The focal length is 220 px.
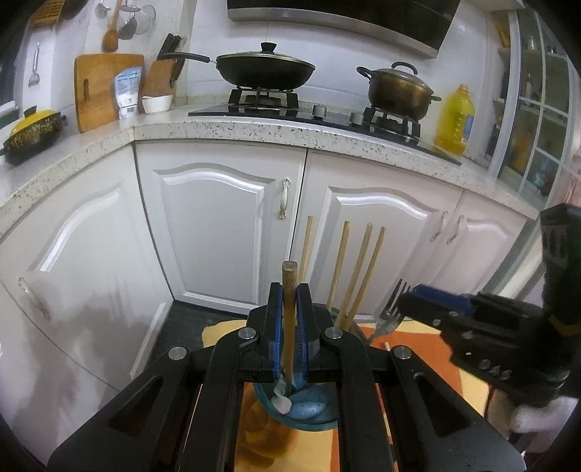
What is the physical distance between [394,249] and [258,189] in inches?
16.41

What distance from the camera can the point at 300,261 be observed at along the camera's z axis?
25.61 inches

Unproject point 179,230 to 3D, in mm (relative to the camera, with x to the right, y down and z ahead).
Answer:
(-322, -20, 617)

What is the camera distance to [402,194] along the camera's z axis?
49.6cm

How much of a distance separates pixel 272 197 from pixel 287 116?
200 millimetres

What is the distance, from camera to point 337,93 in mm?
823

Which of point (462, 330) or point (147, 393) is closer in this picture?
point (147, 393)

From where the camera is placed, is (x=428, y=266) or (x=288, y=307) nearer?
(x=288, y=307)

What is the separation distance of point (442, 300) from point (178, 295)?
911mm

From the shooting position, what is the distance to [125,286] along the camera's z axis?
1.661ft

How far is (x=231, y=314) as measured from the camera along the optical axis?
87.8cm

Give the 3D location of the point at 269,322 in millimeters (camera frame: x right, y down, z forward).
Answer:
(-7, 35, 87)

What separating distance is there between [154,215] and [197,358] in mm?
646

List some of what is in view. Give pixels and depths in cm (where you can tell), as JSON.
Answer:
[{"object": "wooden handle", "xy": [289, 327], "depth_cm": 12.3}, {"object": "blue holder", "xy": [309, 410]}, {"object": "pale scrap", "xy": [281, 403], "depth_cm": 13.8}, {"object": "chopsticks", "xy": [358, 272]}]

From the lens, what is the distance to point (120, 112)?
1.744 feet

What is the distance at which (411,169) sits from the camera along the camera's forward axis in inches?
17.05

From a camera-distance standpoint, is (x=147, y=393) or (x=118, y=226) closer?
(x=147, y=393)

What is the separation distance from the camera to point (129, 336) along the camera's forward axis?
0.513 m
